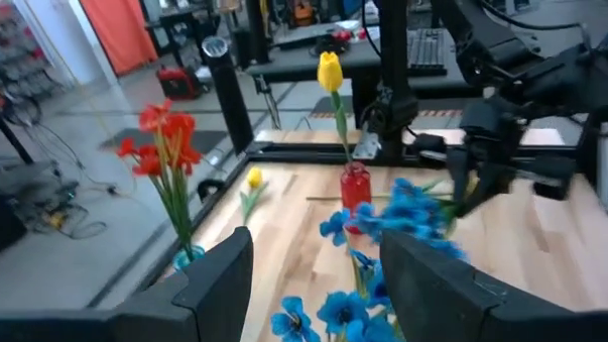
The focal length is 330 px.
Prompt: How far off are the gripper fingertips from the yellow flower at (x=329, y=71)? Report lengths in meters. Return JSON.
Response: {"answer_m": 0.336}

